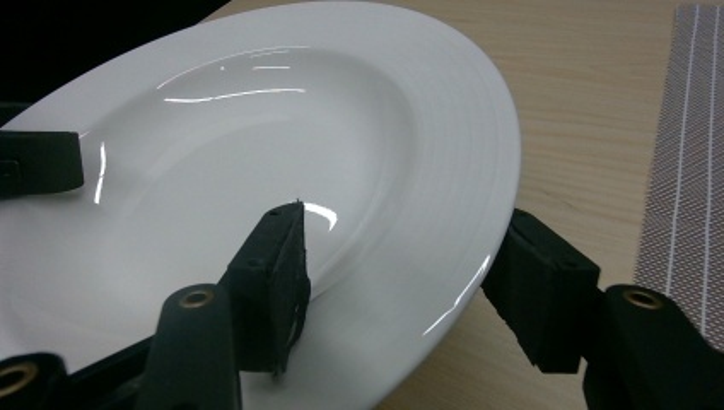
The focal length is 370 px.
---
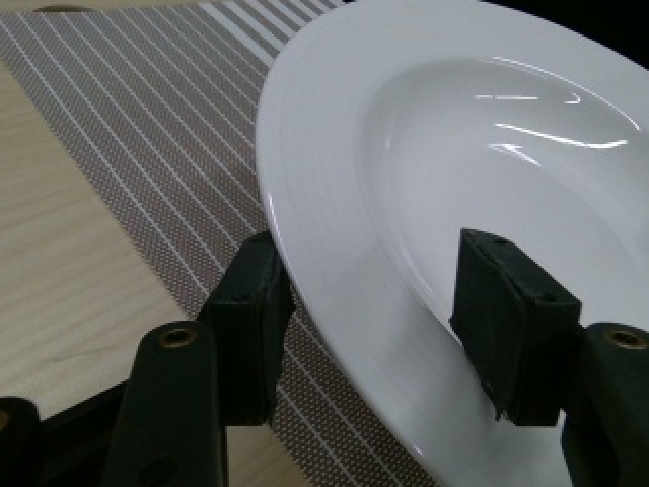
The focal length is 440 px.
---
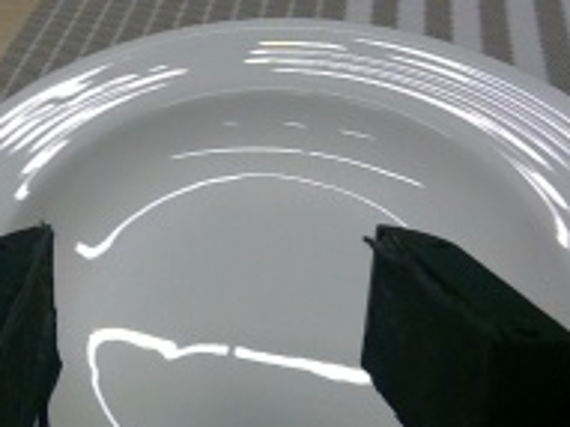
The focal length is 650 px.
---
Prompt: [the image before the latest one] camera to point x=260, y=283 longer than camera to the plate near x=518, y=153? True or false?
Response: False

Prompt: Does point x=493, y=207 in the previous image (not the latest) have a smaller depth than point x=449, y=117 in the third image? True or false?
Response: True

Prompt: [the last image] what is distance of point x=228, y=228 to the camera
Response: 212mm

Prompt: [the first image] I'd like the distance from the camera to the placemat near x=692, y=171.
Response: 201mm

